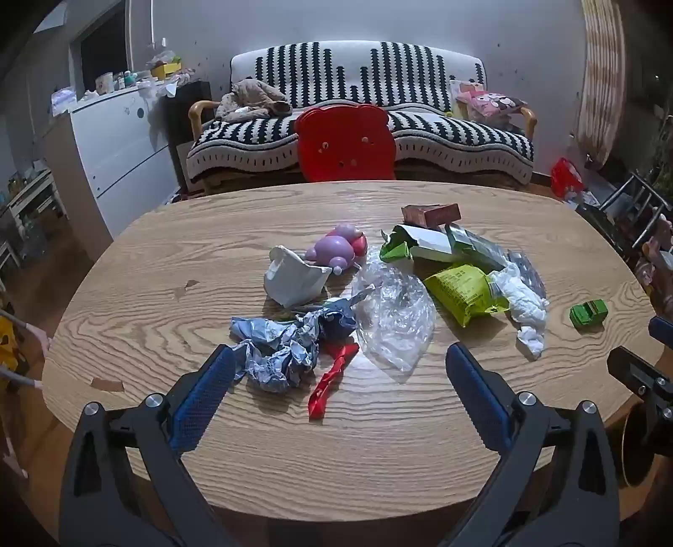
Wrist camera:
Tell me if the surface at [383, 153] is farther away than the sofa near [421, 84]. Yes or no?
no
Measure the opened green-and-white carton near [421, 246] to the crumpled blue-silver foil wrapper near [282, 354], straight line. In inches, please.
approximately 7.1 inches
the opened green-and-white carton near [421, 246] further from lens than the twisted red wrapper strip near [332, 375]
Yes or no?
yes
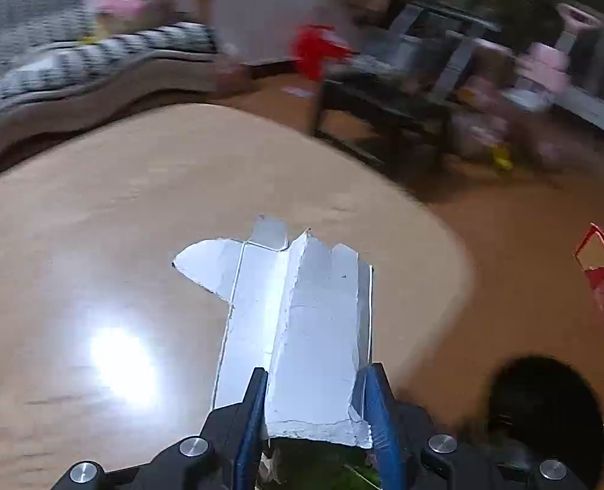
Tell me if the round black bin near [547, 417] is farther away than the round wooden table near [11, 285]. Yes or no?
yes
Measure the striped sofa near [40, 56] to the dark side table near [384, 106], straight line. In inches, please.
approximately 48.6 inches
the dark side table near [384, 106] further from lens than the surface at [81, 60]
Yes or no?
yes
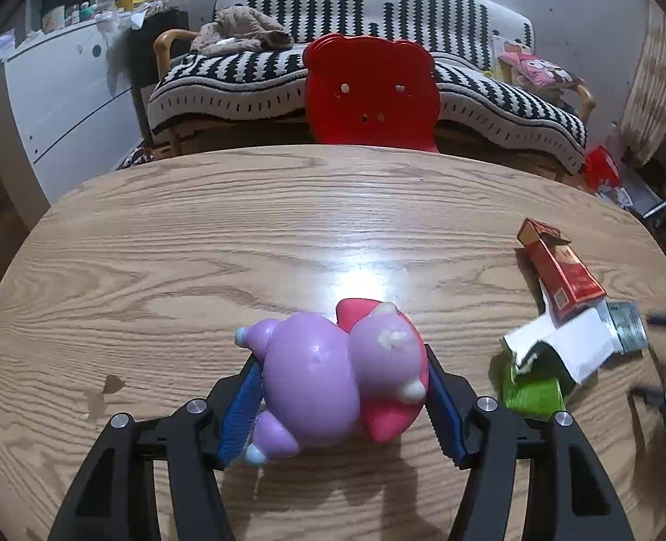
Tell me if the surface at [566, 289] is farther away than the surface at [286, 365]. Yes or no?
yes
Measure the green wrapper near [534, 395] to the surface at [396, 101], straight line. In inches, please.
approximately 24.6 inches
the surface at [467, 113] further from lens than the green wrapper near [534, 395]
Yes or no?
yes
